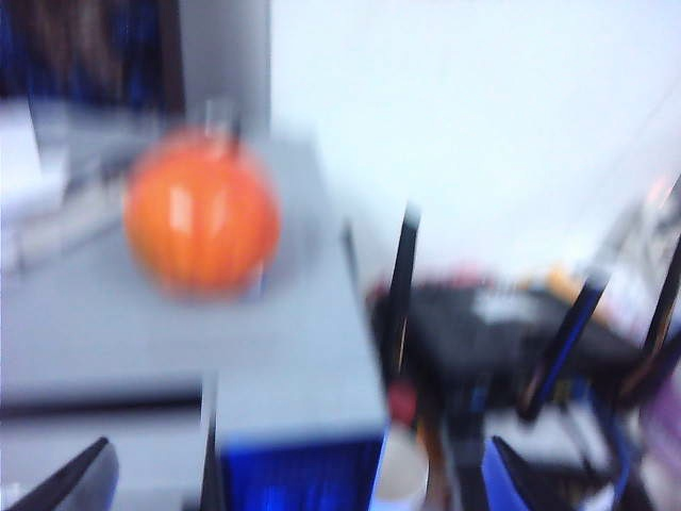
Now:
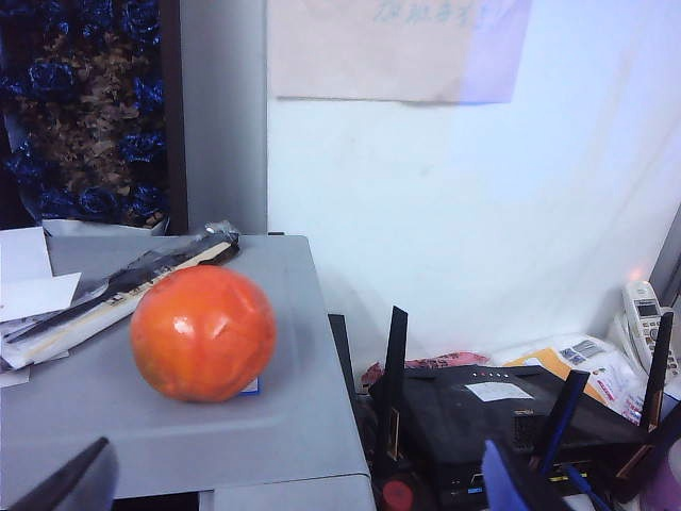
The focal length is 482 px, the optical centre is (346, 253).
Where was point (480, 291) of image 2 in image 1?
[493, 205]
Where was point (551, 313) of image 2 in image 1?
[564, 230]
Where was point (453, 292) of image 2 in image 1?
[465, 206]
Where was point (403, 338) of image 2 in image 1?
[413, 244]
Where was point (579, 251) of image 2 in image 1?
[600, 165]
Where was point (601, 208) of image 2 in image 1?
[629, 117]
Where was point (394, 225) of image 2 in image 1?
[406, 131]
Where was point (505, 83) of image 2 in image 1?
out of view
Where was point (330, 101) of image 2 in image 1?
out of view
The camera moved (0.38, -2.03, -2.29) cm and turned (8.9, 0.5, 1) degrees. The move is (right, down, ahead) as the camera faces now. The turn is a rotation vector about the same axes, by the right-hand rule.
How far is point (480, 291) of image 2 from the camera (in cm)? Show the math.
Match in image 1: (493, 205)
Lens distortion: small
With the camera's turn undone = (493, 205) rotated by (-8.9, -0.5, -1) degrees = (488, 278)
Parallax in y = 278 - 291 = -13 px
Pixels from centre = 278 - 253 = 25 px
Depth = (focal length × move down - pixels from centre × move ahead) / parallax = (482 × (-2.03) - 25 × (-2.29)) / (-13) = (-978.46 - (-57.25)) / (-13) = -921.21 / (-13) = 70.9 cm
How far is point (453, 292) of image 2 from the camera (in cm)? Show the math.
Match in image 1: (465, 206)
Lens distortion: small
With the camera's turn undone = (465, 206) rotated by (-8.9, -0.5, -1) degrees = (460, 279)
Parallax in y = 279 - 292 = -13 px
Pixels from centre = 279 - 253 = 26 px
Depth = (focal length × move down - pixels from centre × move ahead) / parallax = (482 × (-2.03) - 26 × (-2.29)) / (-13) = (-978.46 - (-59.54)) / (-13) = -918.92 / (-13) = 70.7 cm
